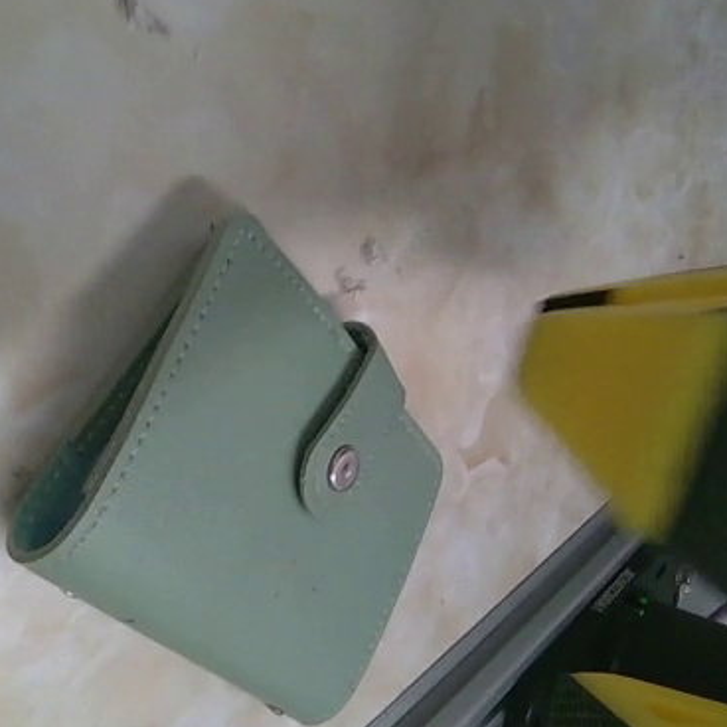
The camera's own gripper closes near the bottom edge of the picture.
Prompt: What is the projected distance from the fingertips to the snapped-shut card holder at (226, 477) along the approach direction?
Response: 5.8 centimeters

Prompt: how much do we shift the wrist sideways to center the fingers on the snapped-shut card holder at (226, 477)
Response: 0.6 centimeters to the left

